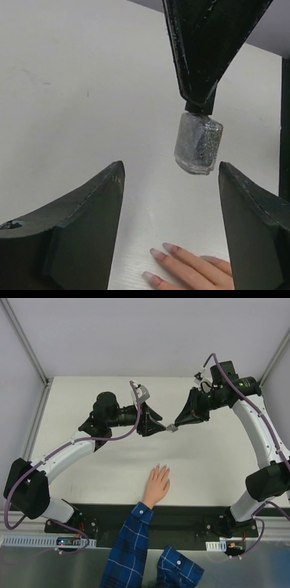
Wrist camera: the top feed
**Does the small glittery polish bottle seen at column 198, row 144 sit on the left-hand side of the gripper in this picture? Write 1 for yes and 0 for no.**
0

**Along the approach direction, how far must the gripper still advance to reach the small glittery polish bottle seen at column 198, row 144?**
1.5 centimeters or so.

